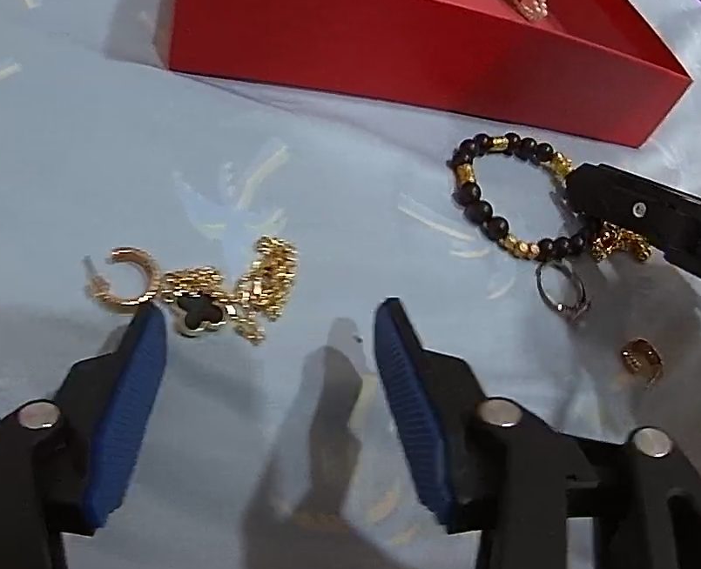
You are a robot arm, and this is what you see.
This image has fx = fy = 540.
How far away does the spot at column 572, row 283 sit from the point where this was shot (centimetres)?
It's roughly 18.4 centimetres from the lens.

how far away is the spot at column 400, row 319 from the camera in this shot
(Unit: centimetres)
11.3 centimetres or so.

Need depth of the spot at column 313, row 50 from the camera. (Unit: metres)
0.174 metres or so.

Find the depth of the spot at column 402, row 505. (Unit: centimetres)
It's 12.7 centimetres away.

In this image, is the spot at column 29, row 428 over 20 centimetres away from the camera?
no

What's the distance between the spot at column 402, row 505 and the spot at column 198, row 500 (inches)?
About 1.9 inches.

